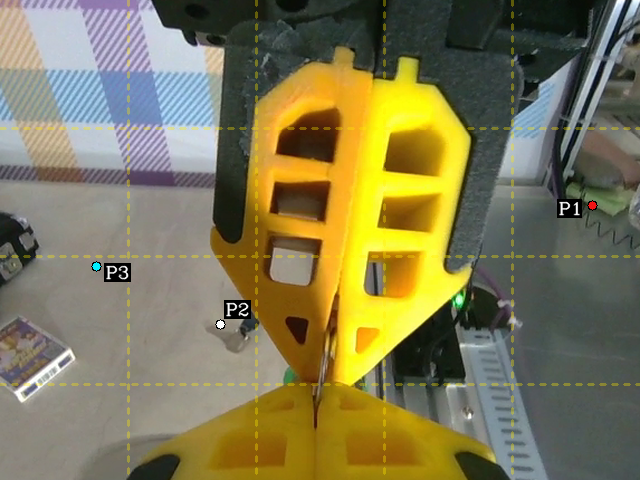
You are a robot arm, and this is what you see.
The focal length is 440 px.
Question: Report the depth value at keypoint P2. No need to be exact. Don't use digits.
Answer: four hundred eighty-seven millimetres

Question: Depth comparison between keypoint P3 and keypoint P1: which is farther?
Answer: keypoint P1

